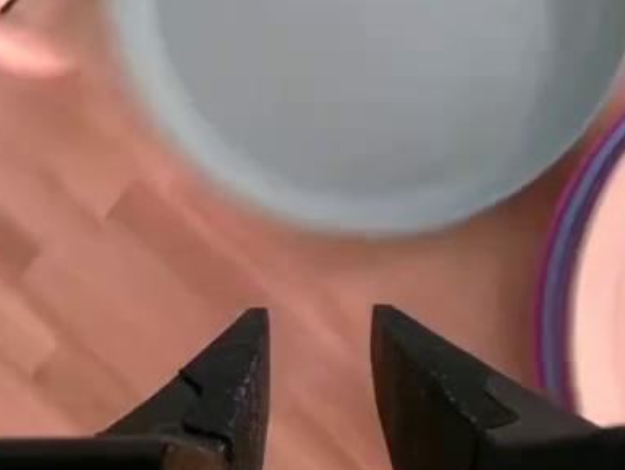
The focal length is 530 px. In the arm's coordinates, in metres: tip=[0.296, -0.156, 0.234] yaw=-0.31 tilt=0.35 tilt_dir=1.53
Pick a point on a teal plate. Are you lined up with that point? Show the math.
Teal plate: at (374, 59)
Spot straight below the gripper: (323, 258)
Offset right in the picture ≈ 0.018 m
Offset up in the picture ≈ 0.087 m
Picture right, in the arm's axes = (cos(yaw), sin(yaw)) = (cos(-0.31), sin(-0.31)) = (0.952, -0.305)
Picture up, in the arm's axes = (-sin(yaw), cos(yaw)) = (0.305, 0.952)
Move = offset right × picture right + offset up × picture up = 0.018 × (0.952, -0.305) + 0.087 × (0.305, 0.952) = (0.044, 0.077) m
Target = tip + move = (0.296, -0.156) + (0.044, 0.077) = (0.340, -0.079) m
Length of the move = √(0.044² + 0.077²) = 0.089 m
Lined up (within 0.02 m)? 0.089 ≥ 0.02, so no
